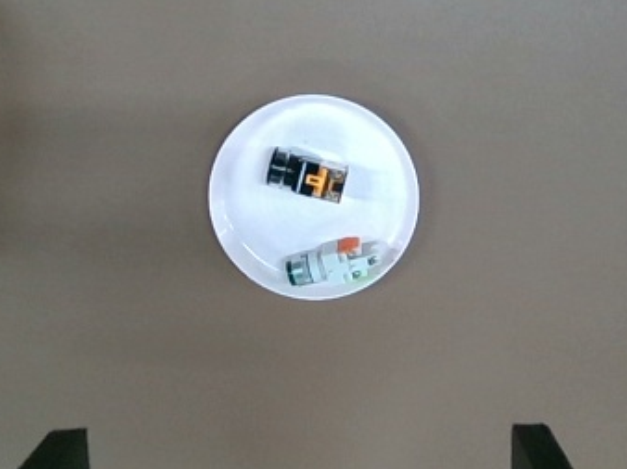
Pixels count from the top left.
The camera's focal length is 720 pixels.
- Estimate how far from the lens the plate @ (266, 223) is. Give it in mm. No need to be exact.
- 651 mm.
- What would you say the width of the plate @ (266, 223) is in mm? No need to be exact.
- 185 mm.
